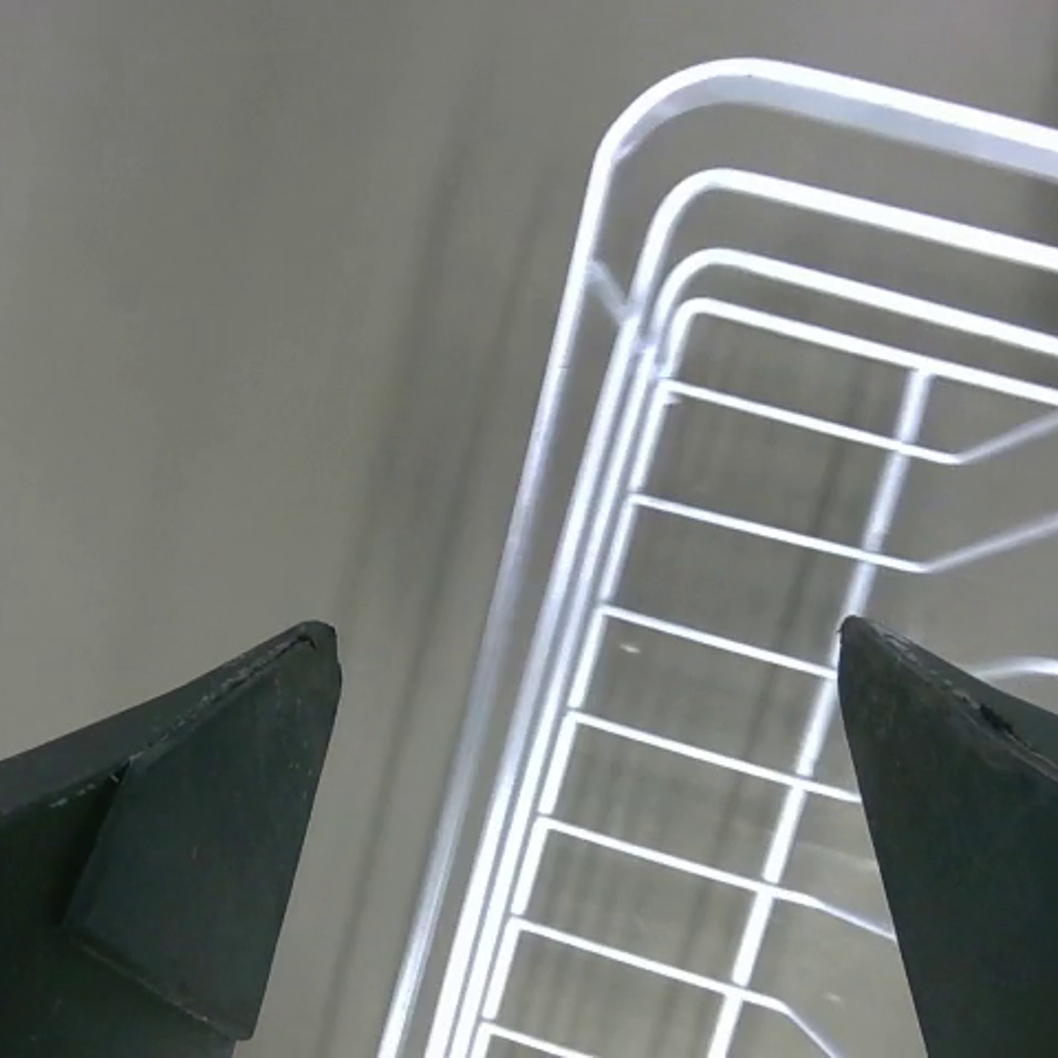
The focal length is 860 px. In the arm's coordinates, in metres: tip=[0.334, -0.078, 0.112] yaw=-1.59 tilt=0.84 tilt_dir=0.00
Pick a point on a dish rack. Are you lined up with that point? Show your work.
Dish rack: pixel (525, 981)
Where the gripper would land if lowered vertically: (595, 589)
Offset right in the picture ≈ -0.022 m
Offset up in the picture ≈ -0.117 m
Picture right, in the arm's axes = (cos(yaw), sin(yaw)) = (cos(-1.59), sin(-1.59)) = (-0.019, -1.000)
Picture up, in the arm's axes = (-sin(yaw), cos(yaw)) = (1.000, -0.019)
Move = offset right · picture right + offset up · picture up = -0.022 · (-0.019, -1.000) + (-0.117) · (1.000, -0.019) = (-0.117, 0.024) m
Goal = tip + move = (0.334, -0.078) + (-0.117, 0.024) = (0.217, -0.054) m
Length of the move = √((-0.117)² + 0.024²) = 0.119 m
Lined up (within 0.02 m)? 0.119 ≥ 0.02, so no
